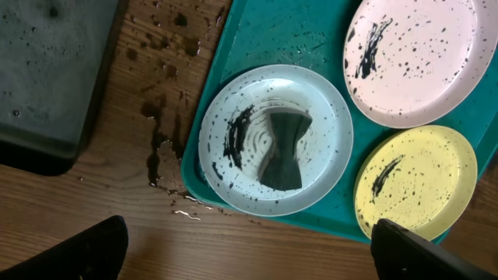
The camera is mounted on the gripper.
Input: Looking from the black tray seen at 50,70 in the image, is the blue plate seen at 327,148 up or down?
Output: down
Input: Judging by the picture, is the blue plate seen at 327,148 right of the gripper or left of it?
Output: right
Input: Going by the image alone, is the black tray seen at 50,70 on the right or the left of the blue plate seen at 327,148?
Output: left
